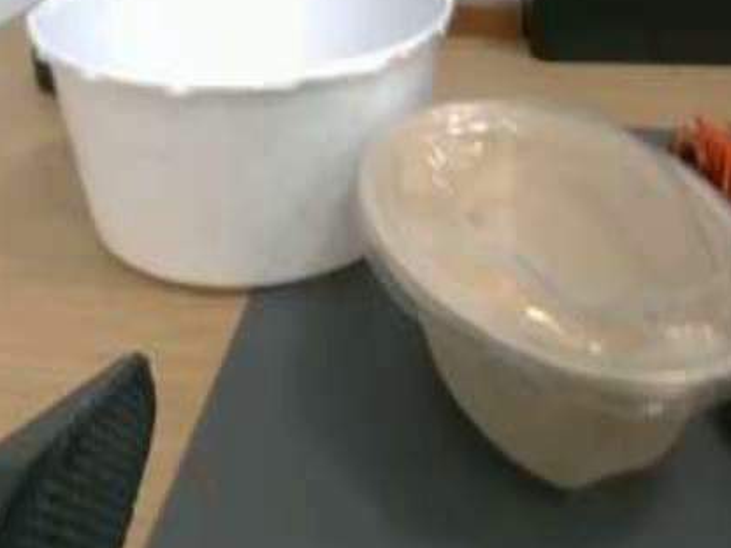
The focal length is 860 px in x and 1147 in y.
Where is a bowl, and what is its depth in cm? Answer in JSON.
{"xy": [600, 318], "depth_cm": 28.2}
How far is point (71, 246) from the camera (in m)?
0.47
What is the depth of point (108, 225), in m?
0.44
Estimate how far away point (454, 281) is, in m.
0.30
